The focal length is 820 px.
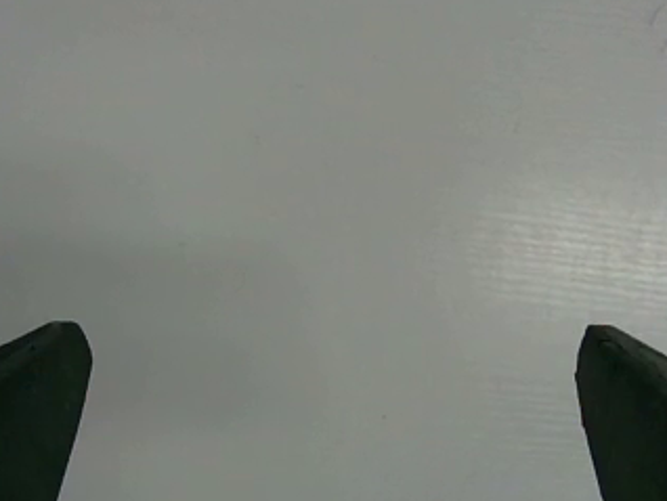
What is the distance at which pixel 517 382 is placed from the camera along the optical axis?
39.7 cm

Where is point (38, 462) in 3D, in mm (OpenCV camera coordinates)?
(-47, 34, 131)

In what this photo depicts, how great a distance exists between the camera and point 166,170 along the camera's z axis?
399 millimetres

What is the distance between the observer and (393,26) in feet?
1.299

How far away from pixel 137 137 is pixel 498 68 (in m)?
0.178

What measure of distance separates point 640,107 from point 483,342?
0.452 feet

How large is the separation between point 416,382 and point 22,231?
20.5 centimetres

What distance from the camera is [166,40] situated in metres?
0.398

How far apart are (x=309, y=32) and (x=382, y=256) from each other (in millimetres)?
114

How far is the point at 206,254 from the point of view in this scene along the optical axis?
0.399 metres

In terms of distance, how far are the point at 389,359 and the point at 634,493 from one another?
0.280 metres

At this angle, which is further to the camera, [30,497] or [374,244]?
[374,244]

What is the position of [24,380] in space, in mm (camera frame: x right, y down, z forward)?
(-47, 20, 126)

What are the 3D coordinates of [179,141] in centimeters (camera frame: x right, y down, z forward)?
(-7.4, -5.3, 39.9)

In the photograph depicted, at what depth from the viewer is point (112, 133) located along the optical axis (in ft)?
1.310

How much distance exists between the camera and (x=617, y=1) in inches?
15.49

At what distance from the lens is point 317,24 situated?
0.397 m

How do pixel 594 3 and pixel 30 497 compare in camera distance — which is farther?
pixel 594 3

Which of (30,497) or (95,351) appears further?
(95,351)

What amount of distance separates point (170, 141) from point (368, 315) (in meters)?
0.127

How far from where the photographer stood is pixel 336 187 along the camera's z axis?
398mm
